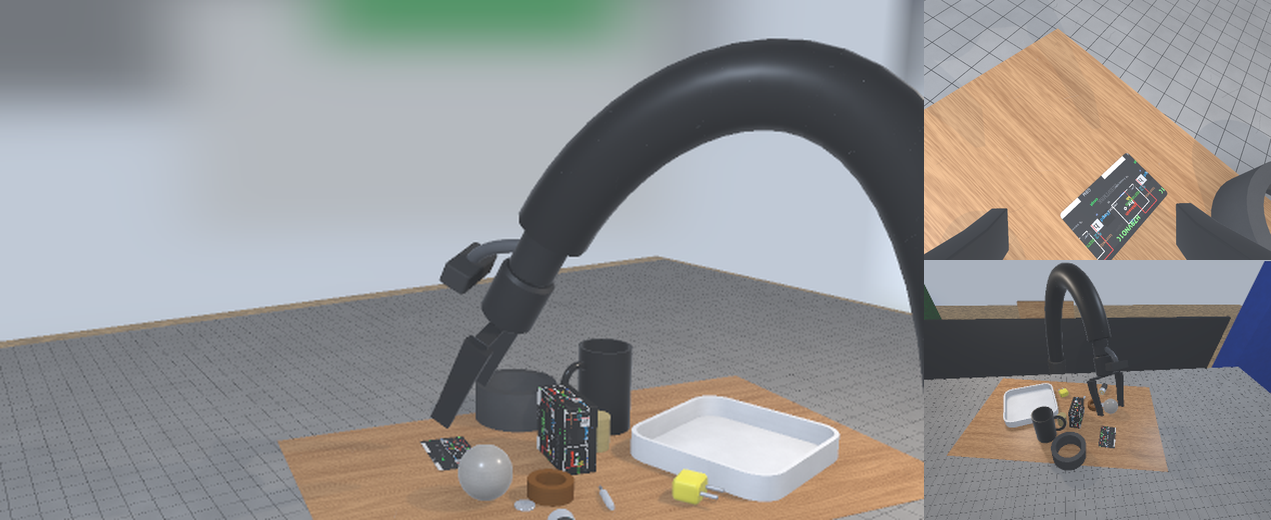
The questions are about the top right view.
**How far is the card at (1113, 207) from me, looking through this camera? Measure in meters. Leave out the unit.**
0.224

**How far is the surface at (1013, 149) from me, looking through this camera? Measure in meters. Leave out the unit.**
0.232

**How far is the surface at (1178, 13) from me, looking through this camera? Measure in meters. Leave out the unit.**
0.366

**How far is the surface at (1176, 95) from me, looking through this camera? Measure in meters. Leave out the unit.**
0.296

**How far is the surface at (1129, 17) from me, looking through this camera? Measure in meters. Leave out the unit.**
0.343

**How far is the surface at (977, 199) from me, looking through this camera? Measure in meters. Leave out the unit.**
0.208

